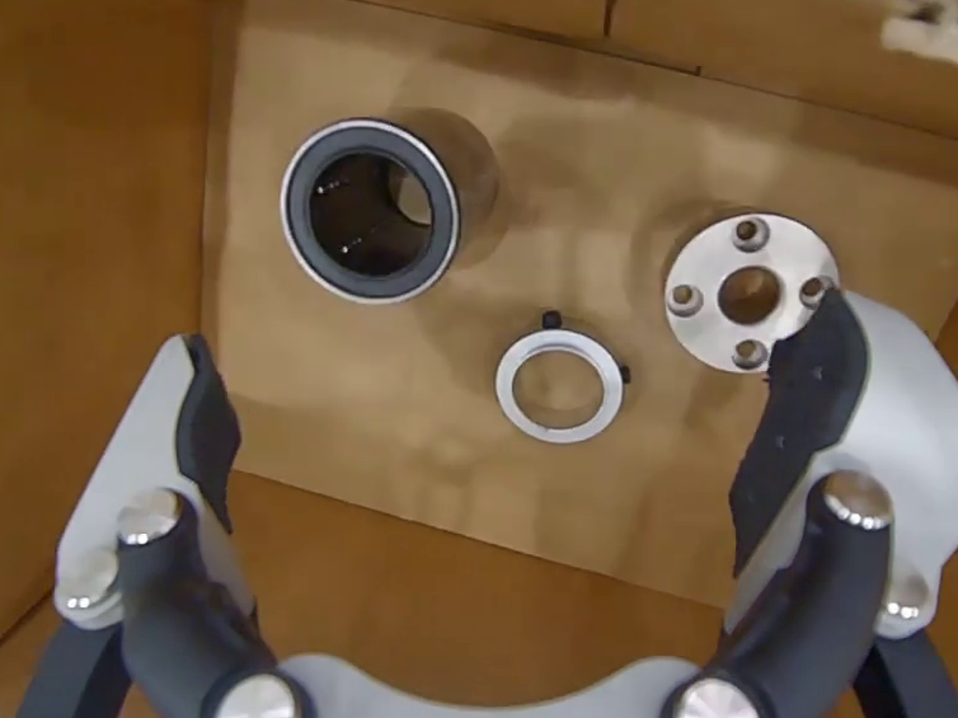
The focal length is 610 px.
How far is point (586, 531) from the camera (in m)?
0.271
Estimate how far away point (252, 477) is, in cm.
28.9
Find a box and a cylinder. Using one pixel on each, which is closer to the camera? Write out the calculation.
Box: pixel (32, 62), depth ≈ 15.2 cm
Cylinder: pixel (383, 206), depth ≈ 21.2 cm
Depths: 15.2 < 21.2
Answer: box
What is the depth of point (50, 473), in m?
0.197
